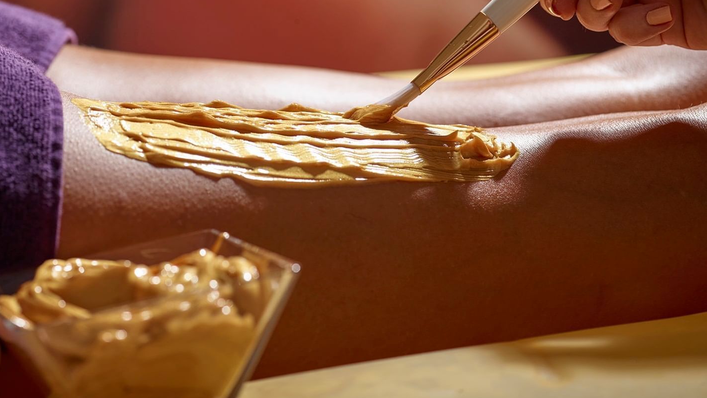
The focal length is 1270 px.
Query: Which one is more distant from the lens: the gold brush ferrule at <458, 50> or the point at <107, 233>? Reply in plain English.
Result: Of the two, the gold brush ferrule at <458, 50> and the point at <107, 233>, the farther is the gold brush ferrule at <458, 50>.
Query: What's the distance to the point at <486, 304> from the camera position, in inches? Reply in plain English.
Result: From where the picture was taken, the point at <486, 304> is about 18.3 inches away.
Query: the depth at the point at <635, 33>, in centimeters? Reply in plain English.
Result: The point at <635, 33> appears at a camera distance of 54.5 centimeters.
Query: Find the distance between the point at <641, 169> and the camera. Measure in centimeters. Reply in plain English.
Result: The point at <641, 169> is at a depth of 49.5 centimeters.
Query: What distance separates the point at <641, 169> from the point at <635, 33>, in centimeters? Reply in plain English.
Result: A straight line from the point at <641, 169> to the point at <635, 33> would be 7.5 centimeters long.
